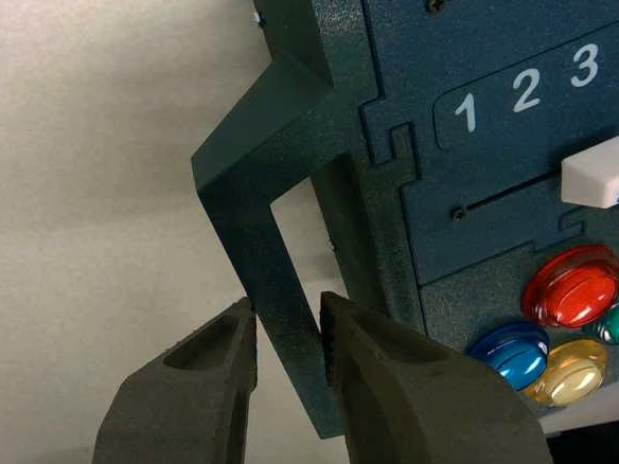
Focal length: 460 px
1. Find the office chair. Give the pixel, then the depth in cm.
No office chair in this image
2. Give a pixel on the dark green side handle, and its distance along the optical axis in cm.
(253, 220), 11 cm
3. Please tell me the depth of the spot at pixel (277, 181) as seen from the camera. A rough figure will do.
~11 cm
